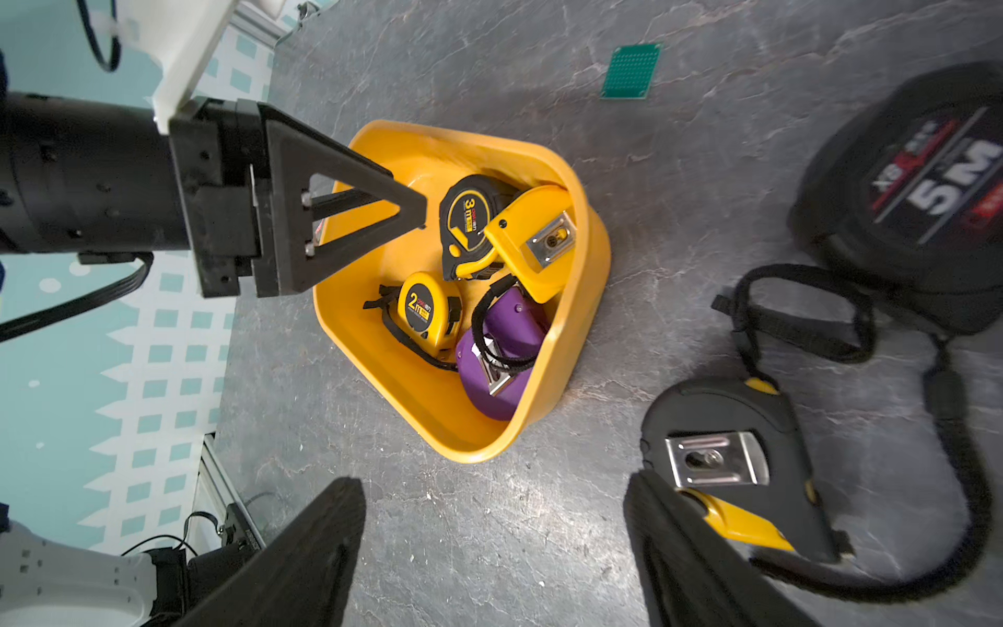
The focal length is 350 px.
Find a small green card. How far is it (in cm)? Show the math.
Location: (635, 59)
Edges: (610, 64), (652, 77)
Apparent size = sqrt((652 - 610)**2 + (77 - 64)**2) = 44 px
Physical size ~ 2.9 cm
Depth = focal length * physical size / apparent size = 350 * 2.9 / 44 = 23.1 cm
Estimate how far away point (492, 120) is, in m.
0.29
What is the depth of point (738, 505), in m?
0.14
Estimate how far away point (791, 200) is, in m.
0.16
